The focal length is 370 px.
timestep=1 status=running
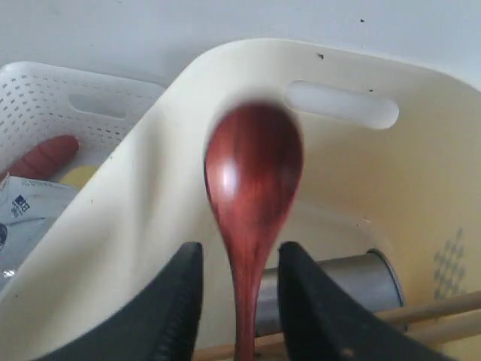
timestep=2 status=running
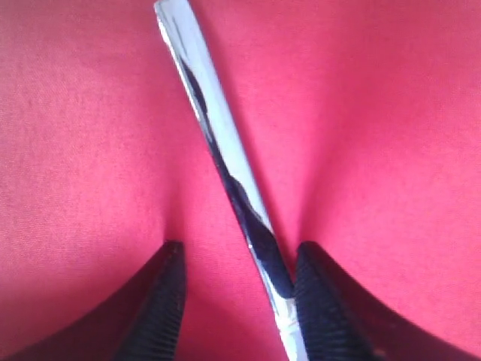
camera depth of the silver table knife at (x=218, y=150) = 11.3 centimeters
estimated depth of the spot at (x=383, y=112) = 11.3 centimeters
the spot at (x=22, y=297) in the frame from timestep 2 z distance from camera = 11.8 centimeters
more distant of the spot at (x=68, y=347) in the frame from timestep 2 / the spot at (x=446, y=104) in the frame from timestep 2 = the spot at (x=446, y=104) in the frame from timestep 2
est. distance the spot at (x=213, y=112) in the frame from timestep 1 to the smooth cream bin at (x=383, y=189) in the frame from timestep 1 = 14.0 centimeters
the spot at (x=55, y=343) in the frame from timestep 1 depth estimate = 13.5 centimeters
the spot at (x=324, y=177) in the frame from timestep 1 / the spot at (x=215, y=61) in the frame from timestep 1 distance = 13.3 centimeters
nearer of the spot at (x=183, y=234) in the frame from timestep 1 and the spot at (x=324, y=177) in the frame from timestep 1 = the spot at (x=183, y=234) in the frame from timestep 1
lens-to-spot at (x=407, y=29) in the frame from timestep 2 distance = 10.8 centimeters
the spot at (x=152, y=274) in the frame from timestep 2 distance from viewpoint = 9.3 centimeters
